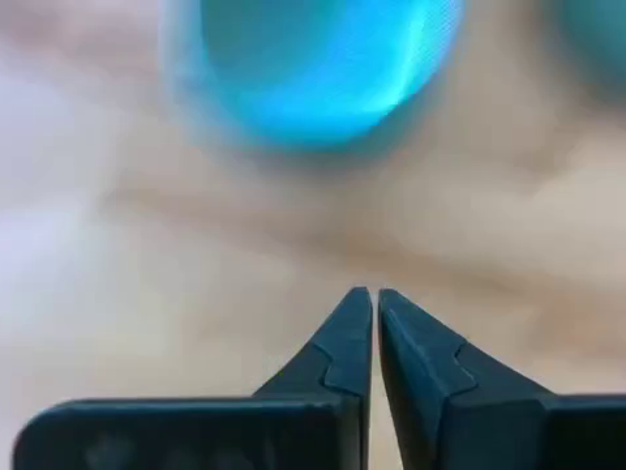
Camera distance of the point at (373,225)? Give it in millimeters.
approx. 148 millimeters
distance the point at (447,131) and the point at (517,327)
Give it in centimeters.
approx. 7.4 centimeters
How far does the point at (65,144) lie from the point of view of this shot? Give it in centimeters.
approx. 15.3 centimeters
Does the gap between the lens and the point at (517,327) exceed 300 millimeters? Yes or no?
no
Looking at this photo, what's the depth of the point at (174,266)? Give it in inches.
approx. 5.9 inches
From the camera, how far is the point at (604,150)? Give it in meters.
approx. 0.149 meters
